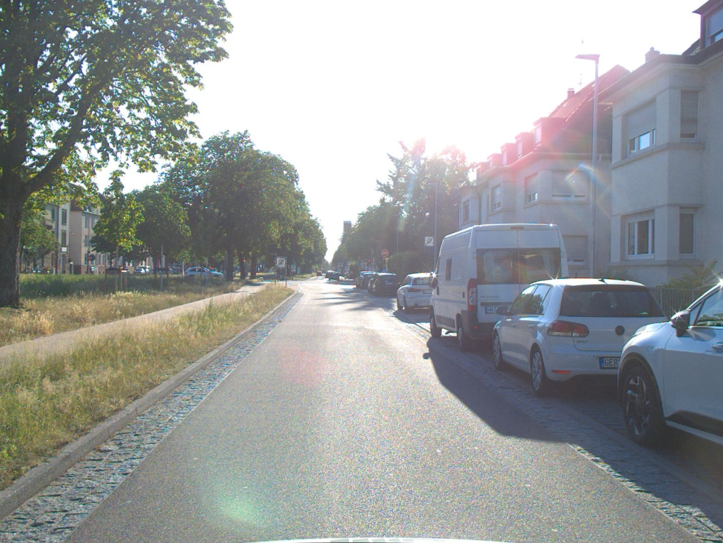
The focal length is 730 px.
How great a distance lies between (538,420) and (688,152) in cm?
1532

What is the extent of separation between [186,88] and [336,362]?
740 centimetres

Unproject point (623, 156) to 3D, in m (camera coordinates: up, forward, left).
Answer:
(3.49, 23.43, -8.37)

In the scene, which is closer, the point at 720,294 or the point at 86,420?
the point at 720,294

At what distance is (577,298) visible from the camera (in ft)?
29.8

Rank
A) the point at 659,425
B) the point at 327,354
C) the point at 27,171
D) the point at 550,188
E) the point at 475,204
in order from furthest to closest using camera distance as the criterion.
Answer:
the point at 475,204 → the point at 550,188 → the point at 27,171 → the point at 327,354 → the point at 659,425

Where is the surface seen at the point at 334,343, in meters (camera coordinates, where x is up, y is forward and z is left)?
(-1.45, 15.48, 0.58)

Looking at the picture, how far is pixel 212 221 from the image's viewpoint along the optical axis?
47.8 m

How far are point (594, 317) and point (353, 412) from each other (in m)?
3.37

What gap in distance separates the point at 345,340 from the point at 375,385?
6.43m

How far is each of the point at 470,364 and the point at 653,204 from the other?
1145 centimetres

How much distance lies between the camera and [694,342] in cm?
598

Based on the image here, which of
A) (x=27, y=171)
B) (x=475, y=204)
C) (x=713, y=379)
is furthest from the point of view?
(x=475, y=204)

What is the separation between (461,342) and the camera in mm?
15367

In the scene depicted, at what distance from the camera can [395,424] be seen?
23.2 ft

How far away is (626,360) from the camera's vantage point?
7.09 m

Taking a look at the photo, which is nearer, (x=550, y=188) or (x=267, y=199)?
(x=550, y=188)

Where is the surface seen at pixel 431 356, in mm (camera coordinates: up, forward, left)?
(-1485, 13350, -1284)

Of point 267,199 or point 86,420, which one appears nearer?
point 86,420

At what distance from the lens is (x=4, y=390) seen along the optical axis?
6941 millimetres

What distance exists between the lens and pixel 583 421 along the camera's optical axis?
7751 mm

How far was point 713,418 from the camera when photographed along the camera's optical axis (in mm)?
5627

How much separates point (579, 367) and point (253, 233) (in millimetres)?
48417
